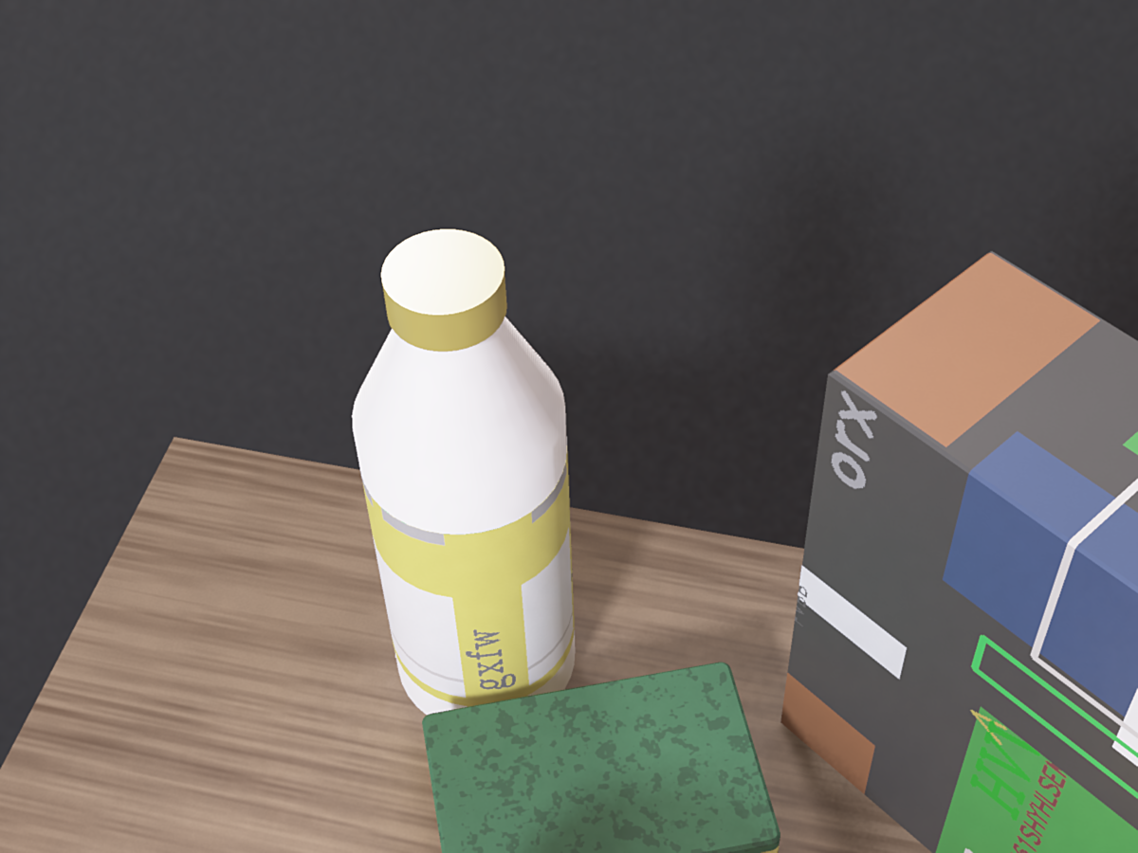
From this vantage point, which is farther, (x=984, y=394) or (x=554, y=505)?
(x=554, y=505)

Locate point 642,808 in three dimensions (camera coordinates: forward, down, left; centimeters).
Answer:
(46.6, 10.7, -2.1)

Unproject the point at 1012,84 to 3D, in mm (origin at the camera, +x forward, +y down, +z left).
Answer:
(811, -167, -216)

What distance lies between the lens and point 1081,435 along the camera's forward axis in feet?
1.25

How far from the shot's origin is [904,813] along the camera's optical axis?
19.15 inches

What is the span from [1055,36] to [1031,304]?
0.43m

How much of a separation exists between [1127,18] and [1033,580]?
19.84 inches

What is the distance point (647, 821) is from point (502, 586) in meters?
0.08

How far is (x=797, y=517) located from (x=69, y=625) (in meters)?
0.44

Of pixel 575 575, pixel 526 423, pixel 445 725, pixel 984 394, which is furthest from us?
pixel 575 575

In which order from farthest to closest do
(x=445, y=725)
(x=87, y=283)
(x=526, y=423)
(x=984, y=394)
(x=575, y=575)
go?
(x=87, y=283) > (x=575, y=575) > (x=445, y=725) > (x=526, y=423) > (x=984, y=394)

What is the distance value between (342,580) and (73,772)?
4.12 inches

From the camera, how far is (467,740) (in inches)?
18.94

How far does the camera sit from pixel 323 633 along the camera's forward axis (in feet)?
1.78

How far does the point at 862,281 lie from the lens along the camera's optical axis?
891 mm

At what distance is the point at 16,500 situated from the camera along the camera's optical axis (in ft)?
2.85

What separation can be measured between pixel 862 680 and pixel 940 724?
27mm

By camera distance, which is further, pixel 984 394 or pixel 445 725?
pixel 445 725

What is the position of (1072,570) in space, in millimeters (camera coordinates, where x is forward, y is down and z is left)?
(365, 32, -110)

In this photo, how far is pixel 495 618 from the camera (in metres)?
0.47

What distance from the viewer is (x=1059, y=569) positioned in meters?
0.37

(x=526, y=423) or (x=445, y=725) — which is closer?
(x=526, y=423)

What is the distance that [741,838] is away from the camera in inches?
18.07
